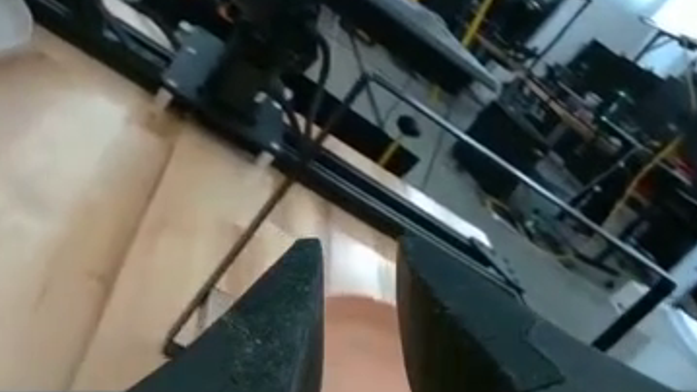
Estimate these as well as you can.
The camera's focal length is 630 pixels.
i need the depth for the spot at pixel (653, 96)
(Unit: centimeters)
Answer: 409.2 cm.
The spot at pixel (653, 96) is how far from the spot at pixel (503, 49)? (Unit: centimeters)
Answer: They're about 115.4 cm apart.
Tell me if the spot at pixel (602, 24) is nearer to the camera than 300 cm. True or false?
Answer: False.
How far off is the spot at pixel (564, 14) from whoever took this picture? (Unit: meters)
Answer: That's 4.746 m.
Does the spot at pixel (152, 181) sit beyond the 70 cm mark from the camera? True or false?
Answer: False.
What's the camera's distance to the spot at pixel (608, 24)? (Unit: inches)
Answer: That's 185.6 in.
